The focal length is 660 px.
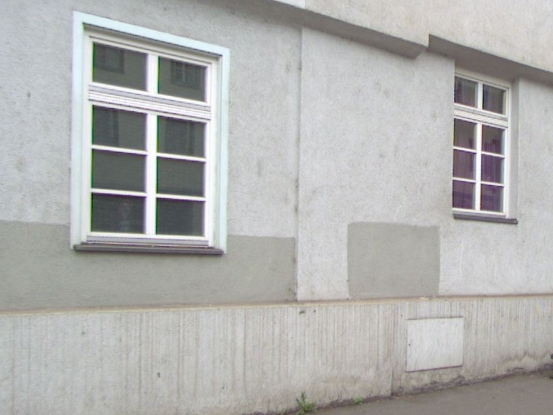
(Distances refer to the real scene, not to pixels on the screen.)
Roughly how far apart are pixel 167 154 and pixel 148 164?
0.55 feet

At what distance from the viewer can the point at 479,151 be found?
7515 mm

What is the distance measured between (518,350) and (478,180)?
2.00 meters

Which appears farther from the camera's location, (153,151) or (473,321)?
(473,321)

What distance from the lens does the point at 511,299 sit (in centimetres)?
733

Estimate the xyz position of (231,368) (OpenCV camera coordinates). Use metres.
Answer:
(-0.37, 1.29, 5.56)

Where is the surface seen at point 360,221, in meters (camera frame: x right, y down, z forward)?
(0.83, 0.13, 6.44)

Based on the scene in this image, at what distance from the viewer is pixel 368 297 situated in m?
6.35

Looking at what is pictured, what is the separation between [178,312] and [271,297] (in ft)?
3.01

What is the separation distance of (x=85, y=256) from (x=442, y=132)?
387cm

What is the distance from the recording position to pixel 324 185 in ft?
20.6

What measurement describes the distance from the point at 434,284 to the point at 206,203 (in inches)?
102

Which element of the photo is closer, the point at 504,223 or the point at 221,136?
the point at 221,136

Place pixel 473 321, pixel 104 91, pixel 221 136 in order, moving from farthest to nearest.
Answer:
1. pixel 473 321
2. pixel 221 136
3. pixel 104 91

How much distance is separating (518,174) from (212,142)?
153 inches

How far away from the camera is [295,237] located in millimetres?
6097

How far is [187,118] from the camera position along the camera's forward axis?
19.2 feet

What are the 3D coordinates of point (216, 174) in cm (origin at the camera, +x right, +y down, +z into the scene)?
(-49, -26, 588)

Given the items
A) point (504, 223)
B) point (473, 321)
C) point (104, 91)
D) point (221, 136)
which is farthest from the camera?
point (504, 223)

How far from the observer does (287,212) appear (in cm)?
611

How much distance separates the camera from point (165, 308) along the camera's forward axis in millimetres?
5322

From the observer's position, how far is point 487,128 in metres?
7.93

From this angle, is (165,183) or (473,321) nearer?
(165,183)
